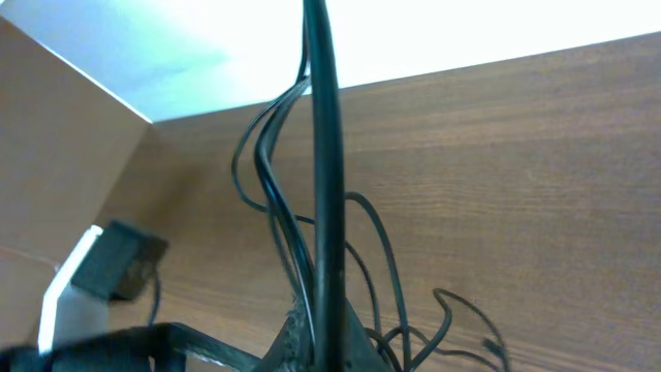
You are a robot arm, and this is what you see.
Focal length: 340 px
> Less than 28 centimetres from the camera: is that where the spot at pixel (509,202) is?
No.
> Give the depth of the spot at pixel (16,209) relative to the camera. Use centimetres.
I'd say 68.2 centimetres.
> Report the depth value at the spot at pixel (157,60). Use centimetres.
That's 69.0 centimetres.
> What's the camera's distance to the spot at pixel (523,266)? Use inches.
Looks like 13.7 inches.
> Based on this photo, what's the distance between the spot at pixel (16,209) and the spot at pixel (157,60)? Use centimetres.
Close to 42.1 centimetres.
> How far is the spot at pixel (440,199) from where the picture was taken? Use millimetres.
I'd estimate 427 millimetres.
